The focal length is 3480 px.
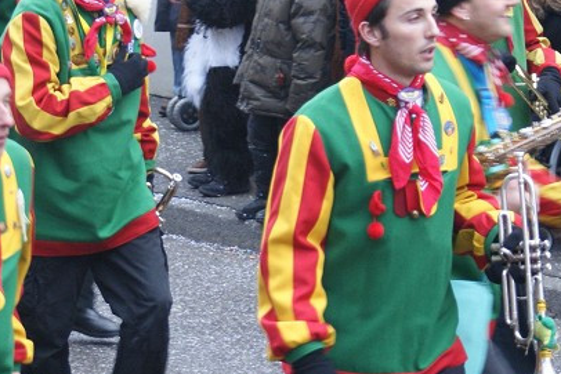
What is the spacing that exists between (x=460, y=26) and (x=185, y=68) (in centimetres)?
908

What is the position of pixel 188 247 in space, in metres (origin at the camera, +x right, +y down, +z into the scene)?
(-0.50, 0.33, 18.76)

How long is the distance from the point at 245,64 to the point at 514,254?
8498 millimetres

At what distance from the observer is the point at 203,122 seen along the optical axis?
19.5 meters

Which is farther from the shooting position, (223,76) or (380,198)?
(223,76)

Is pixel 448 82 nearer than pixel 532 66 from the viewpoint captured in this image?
Yes

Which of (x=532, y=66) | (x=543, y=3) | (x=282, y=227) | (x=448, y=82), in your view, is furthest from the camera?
(x=543, y=3)

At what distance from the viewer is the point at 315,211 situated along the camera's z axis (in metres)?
8.74

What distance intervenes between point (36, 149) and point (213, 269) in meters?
6.01

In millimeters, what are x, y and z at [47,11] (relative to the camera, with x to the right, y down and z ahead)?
(-777, -585, 11596)

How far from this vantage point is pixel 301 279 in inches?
341

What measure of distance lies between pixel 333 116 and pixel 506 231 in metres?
0.99

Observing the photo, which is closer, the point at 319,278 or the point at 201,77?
the point at 319,278

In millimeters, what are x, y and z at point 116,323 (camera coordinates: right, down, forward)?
(-738, 616, 15659)

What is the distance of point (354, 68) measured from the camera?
9249 mm

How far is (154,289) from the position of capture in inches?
469

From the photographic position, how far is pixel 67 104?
11469 mm

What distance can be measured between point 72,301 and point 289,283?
11.3ft

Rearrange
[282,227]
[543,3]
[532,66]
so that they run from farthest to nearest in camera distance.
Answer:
[543,3], [532,66], [282,227]

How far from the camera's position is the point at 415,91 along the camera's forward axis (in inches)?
360

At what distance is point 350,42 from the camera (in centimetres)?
1833

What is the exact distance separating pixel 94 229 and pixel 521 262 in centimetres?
228

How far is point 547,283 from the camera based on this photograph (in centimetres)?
1616
